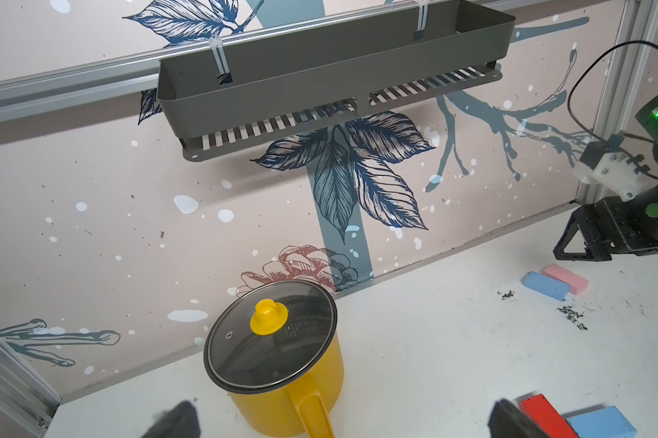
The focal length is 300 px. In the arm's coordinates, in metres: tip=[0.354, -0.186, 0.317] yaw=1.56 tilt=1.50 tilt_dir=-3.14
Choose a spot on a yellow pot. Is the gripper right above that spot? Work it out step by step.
Yellow pot: pixel (286, 388)
Going straight down, the gripper lands: below the picture
Error right in the picture ≈ -0.091 m
Error up in the picture ≈ 0.144 m
Picture right, in the arm's axes = (cos(yaw), sin(yaw)) = (cos(1.56), sin(1.56)) = (0.011, 1.000)
Picture up, in the arm's axes = (-sin(yaw), cos(yaw)) = (-1.000, 0.011)
Move = error right × picture right + error up × picture up = -0.091 × (0.011, 1.000) + 0.144 × (-1.000, 0.011) = (-0.145, -0.089) m
Goal = tip + move = (0.354, -0.186) + (-0.145, -0.089) = (0.209, -0.275) m
Distance to move = √((-0.145)² + (-0.089)²) = 0.170 m
Lined up (within 0.02 m)? 0.170 ≥ 0.02, so no
